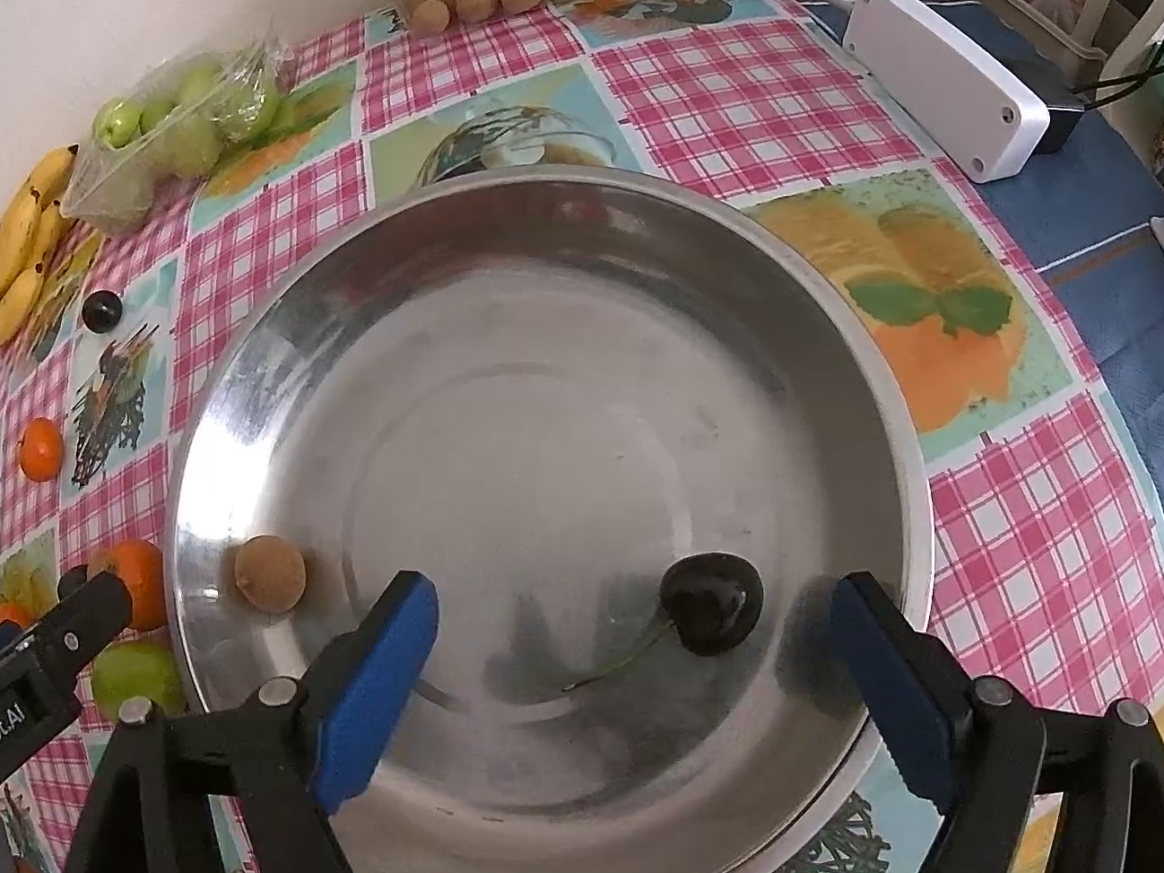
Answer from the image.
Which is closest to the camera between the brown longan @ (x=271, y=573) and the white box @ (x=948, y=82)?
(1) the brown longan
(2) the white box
(1) the brown longan
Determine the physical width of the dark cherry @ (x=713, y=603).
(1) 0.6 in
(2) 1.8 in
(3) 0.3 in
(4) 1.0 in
(4) 1.0 in
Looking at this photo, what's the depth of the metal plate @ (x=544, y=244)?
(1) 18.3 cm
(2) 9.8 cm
(1) 18.3 cm
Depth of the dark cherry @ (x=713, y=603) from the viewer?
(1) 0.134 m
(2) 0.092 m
(1) 0.134 m
